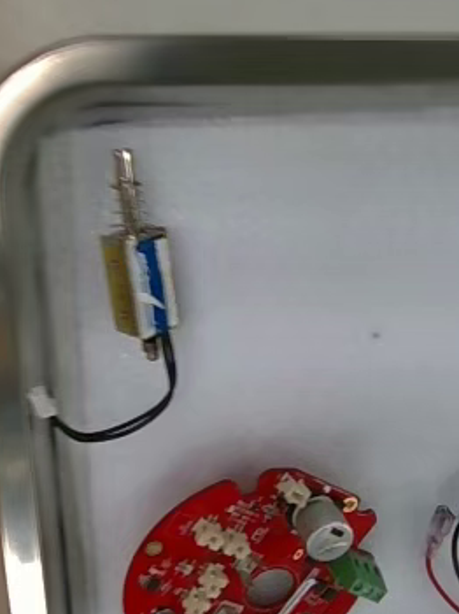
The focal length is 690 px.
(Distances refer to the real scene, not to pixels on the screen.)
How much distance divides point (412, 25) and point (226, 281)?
0.09 metres

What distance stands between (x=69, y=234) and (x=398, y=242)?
0.10 metres

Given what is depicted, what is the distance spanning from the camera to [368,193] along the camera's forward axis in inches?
8.54

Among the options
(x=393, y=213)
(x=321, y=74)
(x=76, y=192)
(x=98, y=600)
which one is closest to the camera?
(x=321, y=74)

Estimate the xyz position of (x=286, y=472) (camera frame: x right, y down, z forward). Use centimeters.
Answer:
(1.9, 5.5, 22.7)

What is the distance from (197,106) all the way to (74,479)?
125 mm

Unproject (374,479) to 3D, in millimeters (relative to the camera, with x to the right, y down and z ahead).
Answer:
(51, 62, 246)

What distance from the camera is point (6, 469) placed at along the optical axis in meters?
0.20

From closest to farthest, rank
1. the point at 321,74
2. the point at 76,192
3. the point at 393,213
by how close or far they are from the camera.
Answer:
the point at 321,74
the point at 76,192
the point at 393,213

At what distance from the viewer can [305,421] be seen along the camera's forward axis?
0.23 meters

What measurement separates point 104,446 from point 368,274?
0.336 feet

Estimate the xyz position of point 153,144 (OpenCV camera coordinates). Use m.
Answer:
(-0.022, -0.047, 0.200)

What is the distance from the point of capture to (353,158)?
0.699 feet

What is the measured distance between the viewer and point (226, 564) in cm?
23.3

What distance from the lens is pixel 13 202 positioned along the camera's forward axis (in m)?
0.18

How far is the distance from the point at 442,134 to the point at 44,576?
184 millimetres

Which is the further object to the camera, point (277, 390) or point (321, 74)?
point (277, 390)

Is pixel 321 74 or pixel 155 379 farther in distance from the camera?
pixel 155 379

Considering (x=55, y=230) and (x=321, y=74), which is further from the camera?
(x=55, y=230)

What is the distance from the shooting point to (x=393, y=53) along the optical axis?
0.18 m

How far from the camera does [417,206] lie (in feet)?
0.72

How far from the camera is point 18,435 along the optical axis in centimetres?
19.4
